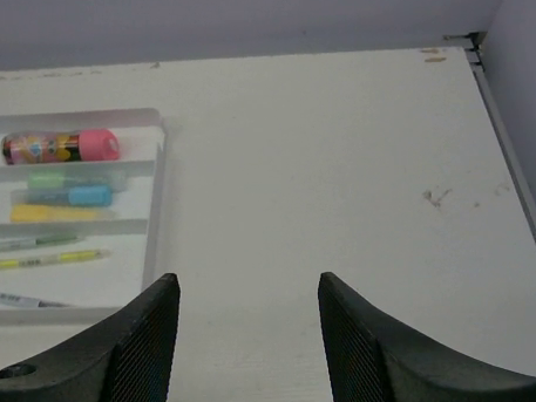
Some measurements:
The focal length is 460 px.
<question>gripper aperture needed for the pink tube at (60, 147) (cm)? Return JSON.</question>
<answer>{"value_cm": 3.6}</answer>
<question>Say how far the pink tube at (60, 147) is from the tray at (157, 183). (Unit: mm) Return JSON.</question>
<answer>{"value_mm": 126}</answer>
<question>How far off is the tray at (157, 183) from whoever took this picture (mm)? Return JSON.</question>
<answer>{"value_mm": 543}</answer>
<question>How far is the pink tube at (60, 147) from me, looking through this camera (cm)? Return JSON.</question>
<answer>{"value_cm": 54.9}</answer>
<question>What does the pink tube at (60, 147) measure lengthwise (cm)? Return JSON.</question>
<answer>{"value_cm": 13.8}</answer>
